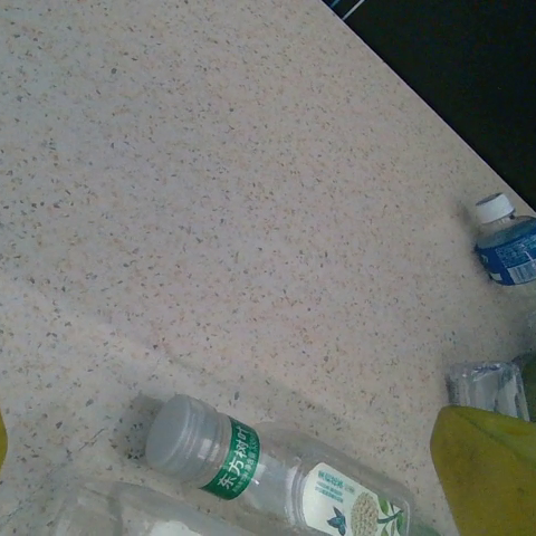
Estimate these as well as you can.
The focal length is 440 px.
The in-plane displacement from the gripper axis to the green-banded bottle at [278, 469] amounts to 3.2 centimeters right and 12.2 centimeters down.
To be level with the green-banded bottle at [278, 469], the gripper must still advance 8.5 centimeters.
